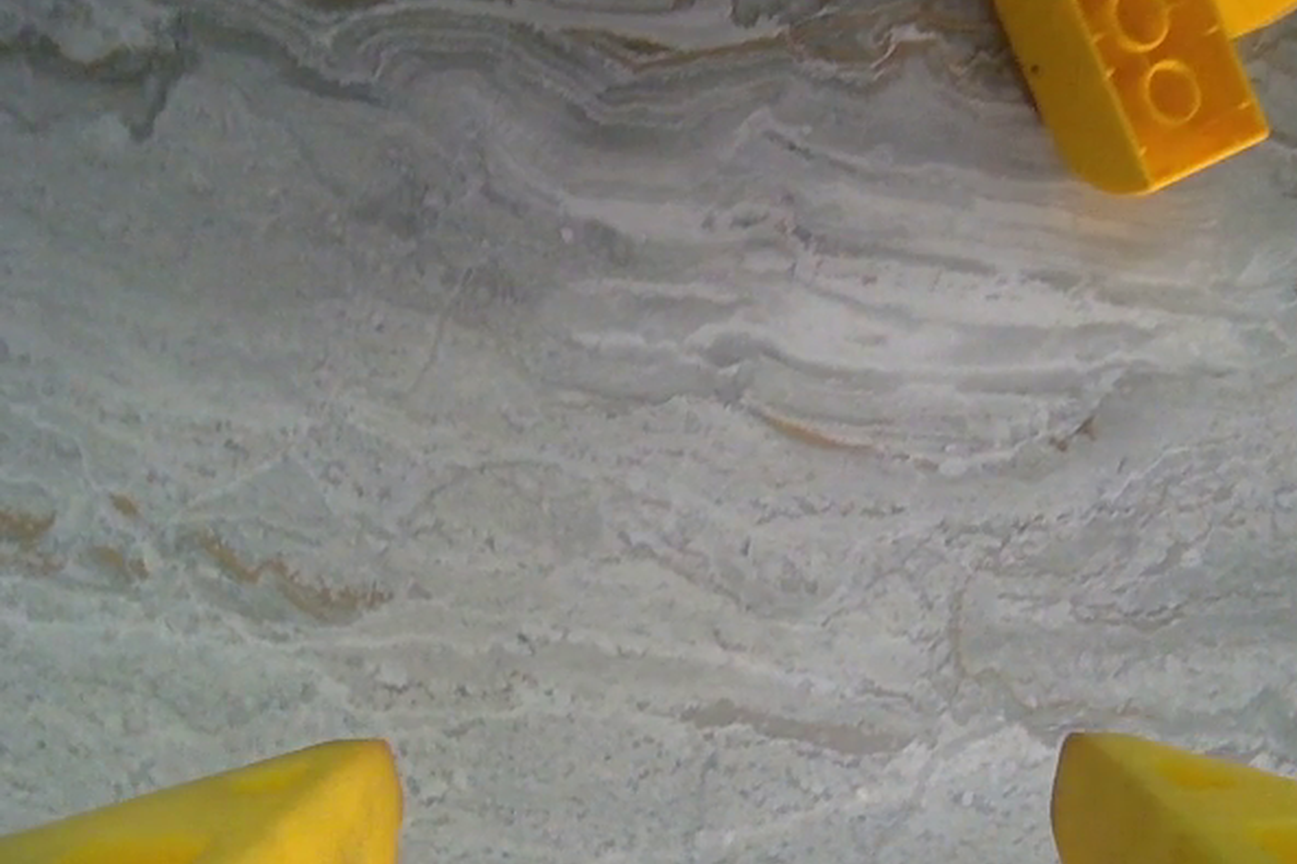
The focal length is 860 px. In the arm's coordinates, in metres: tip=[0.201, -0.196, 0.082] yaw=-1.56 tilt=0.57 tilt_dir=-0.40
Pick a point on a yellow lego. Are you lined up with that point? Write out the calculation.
Yellow lego: at (1127, 47)
Going straight down, the gripper lands at: (630, 678)
Gap right in the picture ≈ 0.094 m
Gap up in the picture ≈ 0.121 m
Picture right, in the arm's axes = (cos(yaw), sin(yaw)) = (cos(-1.56), sin(-1.56)) = (0.011, -1.000)
Picture up, in the arm's axes = (-sin(yaw), cos(yaw)) = (1.000, 0.011)
Move = gap right × picture right + gap up × picture up = 0.094 × (0.011, -1.000) + 0.121 × (1.000, 0.011) = (0.122, -0.093) m
Goal = tip + move = (0.201, -0.196) + (0.122, -0.093) = (0.323, -0.289) m
Distance to move = √(0.122² + (-0.093)²) = 0.153 m
Lined up (within 0.02 m)? 0.153 ≥ 0.02, so no
